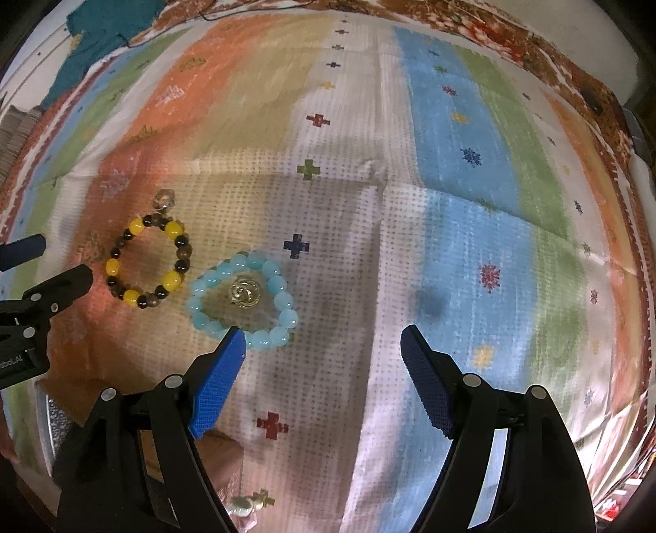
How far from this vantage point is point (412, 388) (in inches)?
5.40

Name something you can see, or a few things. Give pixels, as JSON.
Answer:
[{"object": "yellow bracelet", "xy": [110, 267]}, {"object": "blue bracelet", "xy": [283, 303]}, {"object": "small pale trinket", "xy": [245, 504]}]

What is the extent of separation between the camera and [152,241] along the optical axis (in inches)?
6.19

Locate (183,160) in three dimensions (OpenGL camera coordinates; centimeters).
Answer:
(-12.1, 9.1, -17.4)

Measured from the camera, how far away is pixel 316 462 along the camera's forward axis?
119 mm

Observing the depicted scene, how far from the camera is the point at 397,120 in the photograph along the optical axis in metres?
0.193

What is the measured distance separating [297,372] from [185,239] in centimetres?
11.8

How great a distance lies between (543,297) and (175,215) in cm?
30.8

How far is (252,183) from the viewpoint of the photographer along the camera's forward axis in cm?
16.9

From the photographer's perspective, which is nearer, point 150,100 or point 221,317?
point 221,317

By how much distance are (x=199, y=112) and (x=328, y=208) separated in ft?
0.573

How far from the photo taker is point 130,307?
0.143 metres

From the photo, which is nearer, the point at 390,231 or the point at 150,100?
the point at 390,231

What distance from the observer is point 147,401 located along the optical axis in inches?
2.37

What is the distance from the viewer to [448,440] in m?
0.125

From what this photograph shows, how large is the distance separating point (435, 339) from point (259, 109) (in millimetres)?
235

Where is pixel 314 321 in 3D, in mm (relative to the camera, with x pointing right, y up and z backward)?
(-7, -31, -146)
